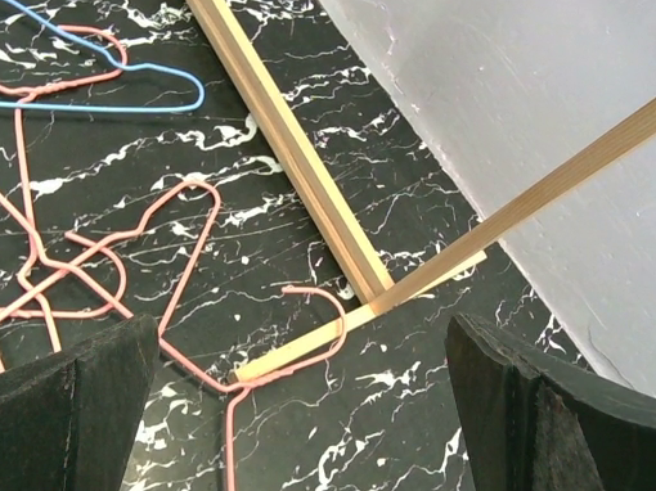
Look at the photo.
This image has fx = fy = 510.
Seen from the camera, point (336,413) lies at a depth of 0.382 metres.
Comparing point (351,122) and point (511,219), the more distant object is point (351,122).
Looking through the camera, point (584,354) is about 0.513 metres away.
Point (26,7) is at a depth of 0.426 metres.
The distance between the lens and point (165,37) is 0.473 metres.
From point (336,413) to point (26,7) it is 0.418 metres.
